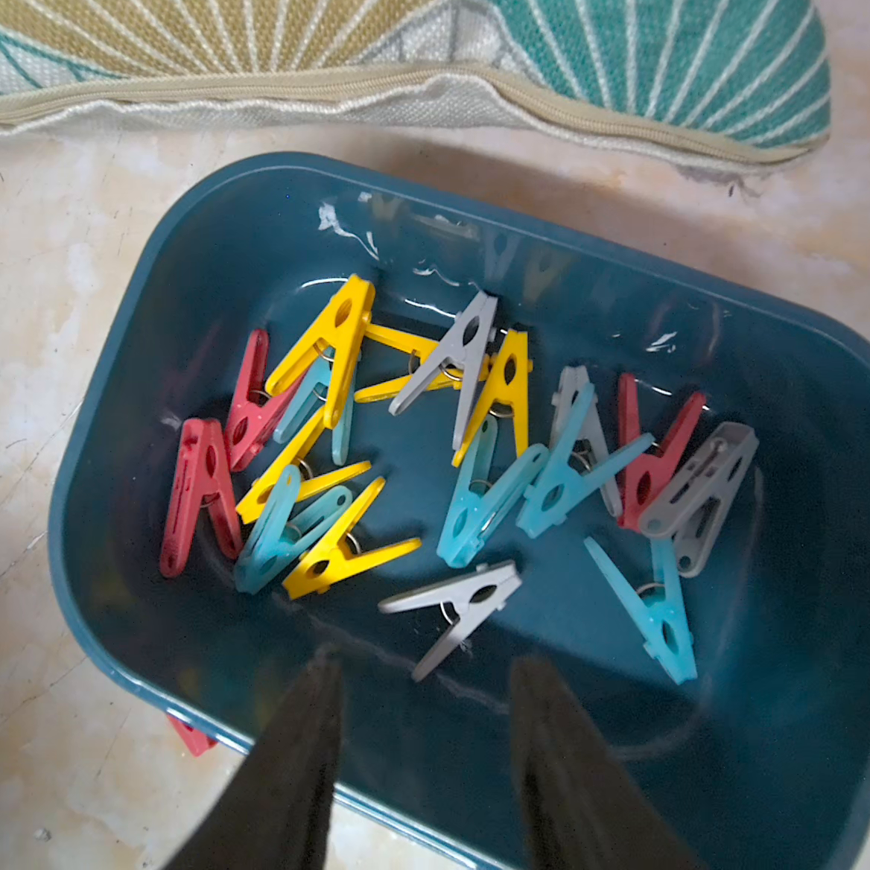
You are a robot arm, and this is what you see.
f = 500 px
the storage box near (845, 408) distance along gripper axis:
3 in
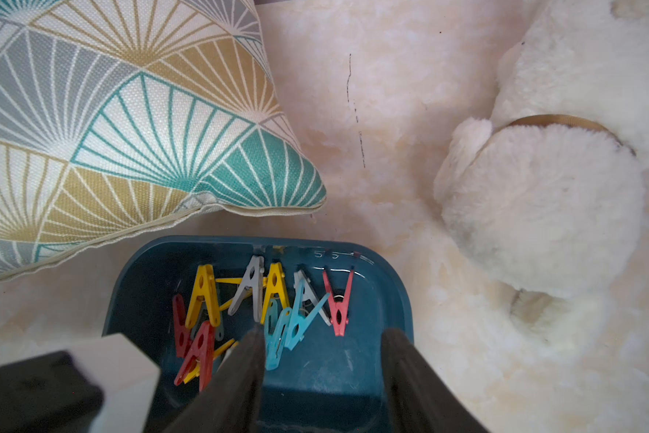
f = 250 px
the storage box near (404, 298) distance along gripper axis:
3 in
